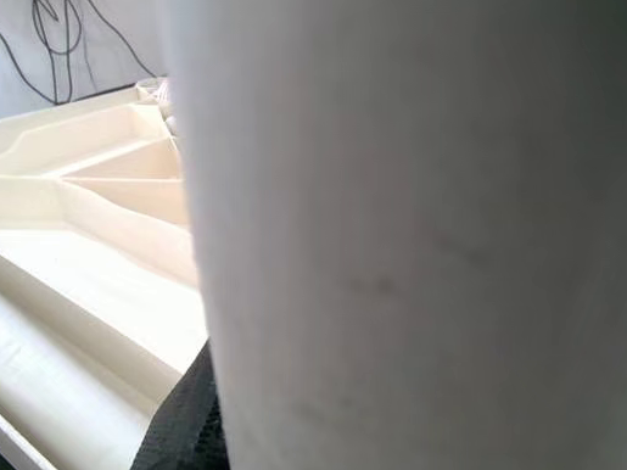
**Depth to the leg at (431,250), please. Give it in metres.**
0.046 m

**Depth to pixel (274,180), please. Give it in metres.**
0.050 m

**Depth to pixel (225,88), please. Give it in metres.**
0.049 m

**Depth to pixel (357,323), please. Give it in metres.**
0.051 m

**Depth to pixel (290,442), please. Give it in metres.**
0.060 m

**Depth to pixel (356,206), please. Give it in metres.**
0.046 m

